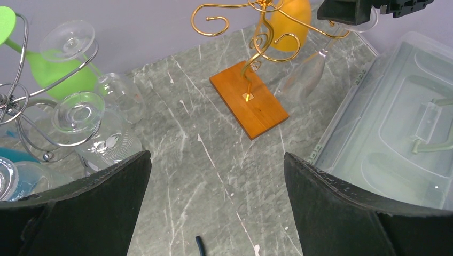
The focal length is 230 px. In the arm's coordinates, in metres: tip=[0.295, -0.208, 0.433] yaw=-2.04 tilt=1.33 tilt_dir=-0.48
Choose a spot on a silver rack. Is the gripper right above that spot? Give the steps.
Silver rack: pixel (14, 105)
Going straight down, the gripper lands at: (216, 215)
Error right in the image ≈ -0.246 m
Error up in the image ≈ 0.094 m
Image right, in the arm's axes = (cos(yaw), sin(yaw)) = (cos(-2.04), sin(-2.04)) = (-0.452, -0.892)
Image up, in the arm's axes = (-sin(yaw), cos(yaw)) = (0.892, -0.452)
Move = error right × image right + error up × image up = -0.246 × (-0.452, -0.892) + 0.094 × (0.892, -0.452) = (0.195, 0.177) m
Goal = tip + move = (0.295, -0.208) + (0.195, 0.177) = (0.490, -0.031) m
Length of the move = √(0.195² + 0.177²) = 0.263 m
Lined up (within 0.02 m)? 0.263 ≥ 0.02, so no
